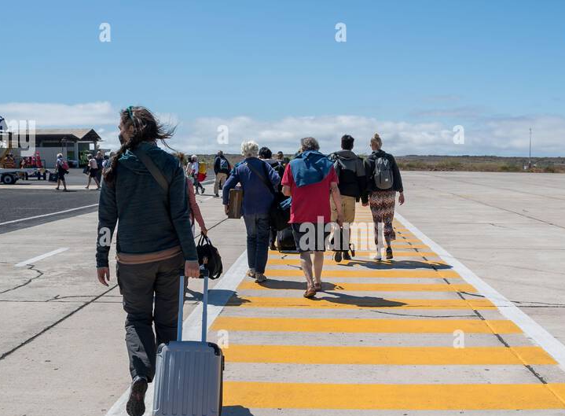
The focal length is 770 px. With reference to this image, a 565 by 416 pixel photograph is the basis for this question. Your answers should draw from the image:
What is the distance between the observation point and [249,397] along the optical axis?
5744mm

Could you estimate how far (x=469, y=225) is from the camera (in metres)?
19.6

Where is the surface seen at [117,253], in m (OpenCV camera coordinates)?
(-1.10, 0.31, 5.26)

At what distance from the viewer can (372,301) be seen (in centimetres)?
966

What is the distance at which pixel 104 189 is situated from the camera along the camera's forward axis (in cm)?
533

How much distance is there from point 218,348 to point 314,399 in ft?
3.93

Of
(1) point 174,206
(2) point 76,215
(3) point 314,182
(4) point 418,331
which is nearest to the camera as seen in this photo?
(1) point 174,206

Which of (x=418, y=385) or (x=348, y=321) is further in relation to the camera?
(x=348, y=321)

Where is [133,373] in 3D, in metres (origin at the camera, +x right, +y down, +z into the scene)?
(-1.02, 1.13, 5.31)

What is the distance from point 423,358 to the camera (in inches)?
272

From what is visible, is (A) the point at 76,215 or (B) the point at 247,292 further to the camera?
(A) the point at 76,215

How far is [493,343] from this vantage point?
7.38 m

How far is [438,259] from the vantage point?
534 inches

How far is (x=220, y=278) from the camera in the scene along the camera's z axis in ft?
37.5

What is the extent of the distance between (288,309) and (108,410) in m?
3.87

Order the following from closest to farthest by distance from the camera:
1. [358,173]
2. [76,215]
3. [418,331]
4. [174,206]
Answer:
[174,206]
[418,331]
[358,173]
[76,215]

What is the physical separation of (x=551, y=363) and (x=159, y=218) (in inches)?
145

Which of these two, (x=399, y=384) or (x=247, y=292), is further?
(x=247, y=292)

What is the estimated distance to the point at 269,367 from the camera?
6552 mm

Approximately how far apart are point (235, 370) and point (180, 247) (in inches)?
62.9

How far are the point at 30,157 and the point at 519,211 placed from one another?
47.8m

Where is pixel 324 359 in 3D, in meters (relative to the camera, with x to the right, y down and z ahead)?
(0.37, 1.35, 6.80)

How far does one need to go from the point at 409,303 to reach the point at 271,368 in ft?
11.1
